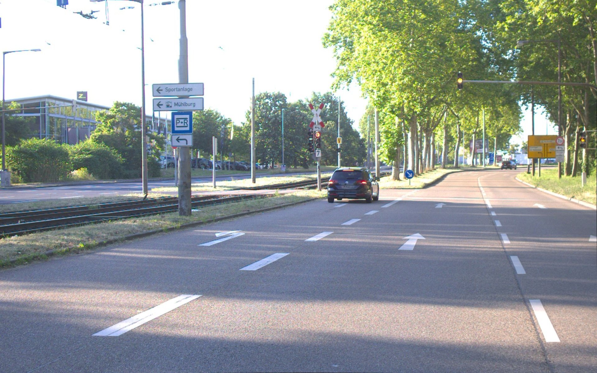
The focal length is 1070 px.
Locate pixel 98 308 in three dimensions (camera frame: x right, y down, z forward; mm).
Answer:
(-2063, 1302, 11072)

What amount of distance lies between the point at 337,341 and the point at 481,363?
1.50 meters

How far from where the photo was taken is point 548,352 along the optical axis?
8.79 m

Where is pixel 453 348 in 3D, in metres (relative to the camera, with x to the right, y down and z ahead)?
(1.33, 1.40, 9.03)

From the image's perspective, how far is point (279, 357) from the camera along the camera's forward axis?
8346 mm

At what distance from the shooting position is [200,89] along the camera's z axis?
1114 inches

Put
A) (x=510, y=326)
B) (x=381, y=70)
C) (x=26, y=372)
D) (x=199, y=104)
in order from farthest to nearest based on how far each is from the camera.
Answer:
(x=381, y=70), (x=199, y=104), (x=510, y=326), (x=26, y=372)

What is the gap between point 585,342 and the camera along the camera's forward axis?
362 inches

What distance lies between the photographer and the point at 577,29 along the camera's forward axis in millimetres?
74788

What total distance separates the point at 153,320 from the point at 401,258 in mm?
7867

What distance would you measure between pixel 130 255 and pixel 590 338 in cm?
952

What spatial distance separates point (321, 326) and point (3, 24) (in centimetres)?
2396

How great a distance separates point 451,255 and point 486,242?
3.27 metres

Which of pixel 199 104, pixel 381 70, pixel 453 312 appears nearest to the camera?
pixel 453 312

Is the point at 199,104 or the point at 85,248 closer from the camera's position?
the point at 85,248

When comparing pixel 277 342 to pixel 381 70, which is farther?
pixel 381 70

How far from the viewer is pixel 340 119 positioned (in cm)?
5382

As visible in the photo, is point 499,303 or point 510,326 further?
point 499,303

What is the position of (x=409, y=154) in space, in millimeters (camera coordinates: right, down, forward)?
(8350, -2095, 79128)

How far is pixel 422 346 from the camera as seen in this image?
9.04 meters

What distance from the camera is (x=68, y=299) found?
11.8 m

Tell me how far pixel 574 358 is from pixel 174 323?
3.72 m

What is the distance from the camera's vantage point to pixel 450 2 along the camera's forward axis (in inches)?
3147
